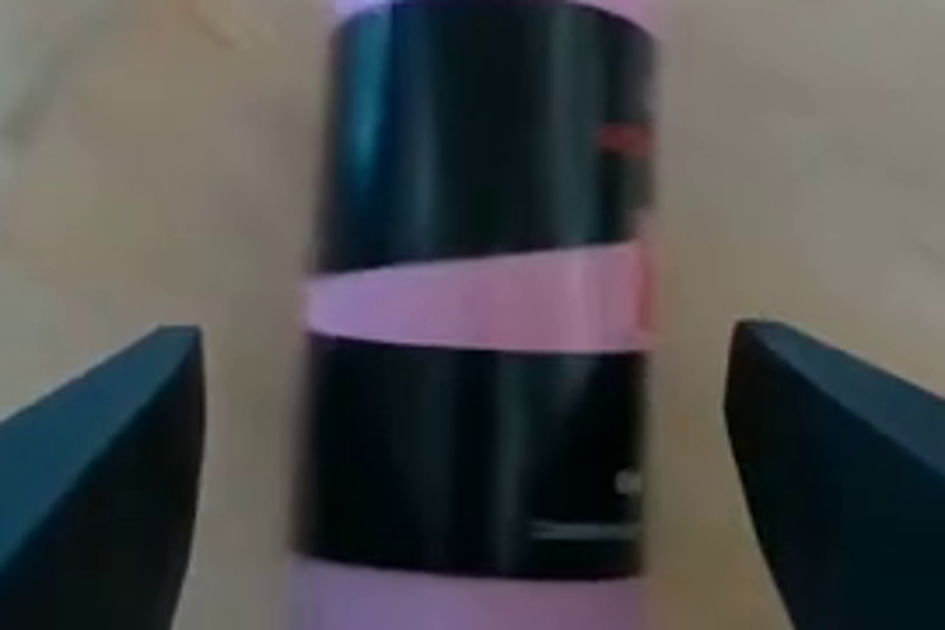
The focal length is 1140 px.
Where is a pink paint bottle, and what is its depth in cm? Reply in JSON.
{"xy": [467, 579], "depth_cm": 9.1}
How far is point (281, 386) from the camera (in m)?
0.128
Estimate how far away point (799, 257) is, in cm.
12.6
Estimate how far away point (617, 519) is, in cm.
9.6
